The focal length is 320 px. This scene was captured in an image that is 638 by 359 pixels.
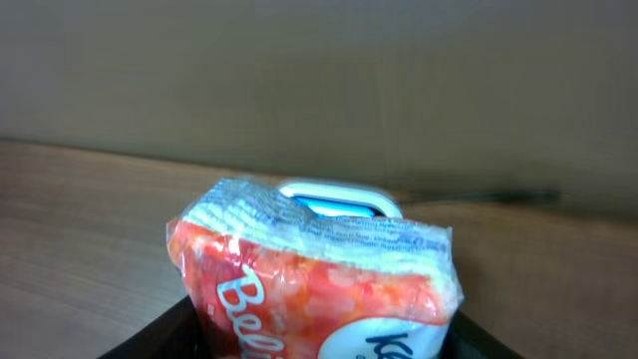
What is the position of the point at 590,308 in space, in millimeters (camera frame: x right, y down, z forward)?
(178, 84, 207)

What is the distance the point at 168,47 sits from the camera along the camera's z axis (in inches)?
9.85

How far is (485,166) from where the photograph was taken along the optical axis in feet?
0.798

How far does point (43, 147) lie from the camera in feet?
1.601

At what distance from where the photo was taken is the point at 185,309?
2.89 inches

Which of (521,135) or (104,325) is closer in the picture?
(521,135)

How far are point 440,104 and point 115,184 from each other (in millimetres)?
380

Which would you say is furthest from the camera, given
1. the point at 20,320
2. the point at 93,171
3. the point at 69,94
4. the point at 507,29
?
the point at 93,171

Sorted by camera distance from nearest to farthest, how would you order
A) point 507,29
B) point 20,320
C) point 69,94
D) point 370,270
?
1. point 370,270
2. point 507,29
3. point 20,320
4. point 69,94

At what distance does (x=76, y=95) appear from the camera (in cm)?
36.0

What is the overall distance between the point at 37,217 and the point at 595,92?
0.550 m

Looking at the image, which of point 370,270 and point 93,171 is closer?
point 370,270

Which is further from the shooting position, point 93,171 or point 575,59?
point 93,171

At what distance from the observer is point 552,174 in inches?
8.92

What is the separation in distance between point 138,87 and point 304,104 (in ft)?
0.569

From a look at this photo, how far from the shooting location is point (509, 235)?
0.803 ft

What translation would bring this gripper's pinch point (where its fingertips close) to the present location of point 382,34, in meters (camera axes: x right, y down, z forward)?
(0.038, -0.116, 0.088)

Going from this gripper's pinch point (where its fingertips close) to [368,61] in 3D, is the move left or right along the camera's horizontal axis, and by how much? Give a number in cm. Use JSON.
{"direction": "right", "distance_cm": 3.3}

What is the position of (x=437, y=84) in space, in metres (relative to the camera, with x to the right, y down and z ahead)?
(0.074, -0.058, 0.198)

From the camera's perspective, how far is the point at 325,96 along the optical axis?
9.42 inches

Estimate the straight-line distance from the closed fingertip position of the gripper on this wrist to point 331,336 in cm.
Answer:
2.9

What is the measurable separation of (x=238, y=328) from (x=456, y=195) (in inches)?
9.65

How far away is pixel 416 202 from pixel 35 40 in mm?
380

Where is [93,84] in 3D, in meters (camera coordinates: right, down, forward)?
(-0.229, -0.097, 0.329)

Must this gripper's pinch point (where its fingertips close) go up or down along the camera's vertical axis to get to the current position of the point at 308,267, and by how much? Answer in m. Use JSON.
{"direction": "up", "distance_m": 0.017}

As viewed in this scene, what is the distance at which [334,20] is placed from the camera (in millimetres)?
185
